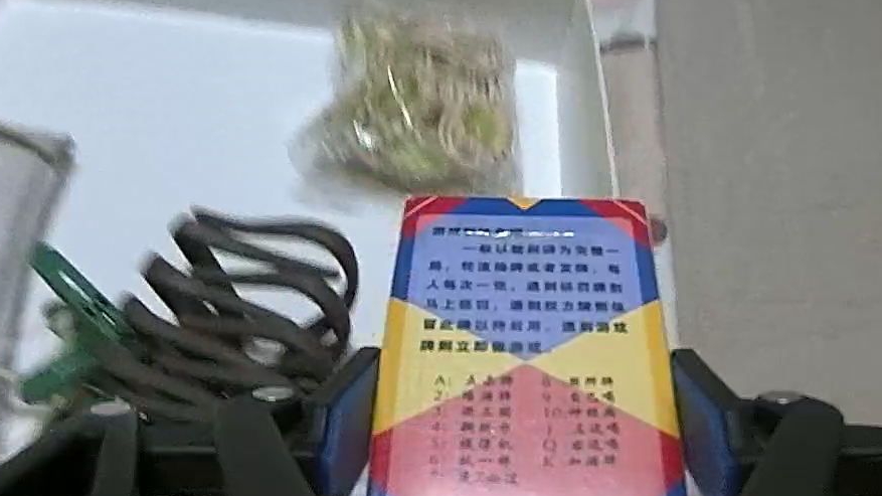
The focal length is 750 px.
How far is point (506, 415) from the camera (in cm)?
11.8
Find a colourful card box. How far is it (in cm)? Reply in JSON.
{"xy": [528, 356], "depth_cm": 12.6}
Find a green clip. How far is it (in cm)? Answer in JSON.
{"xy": [59, 377], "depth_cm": 17.9}
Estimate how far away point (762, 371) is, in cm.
27.4
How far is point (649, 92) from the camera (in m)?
0.335
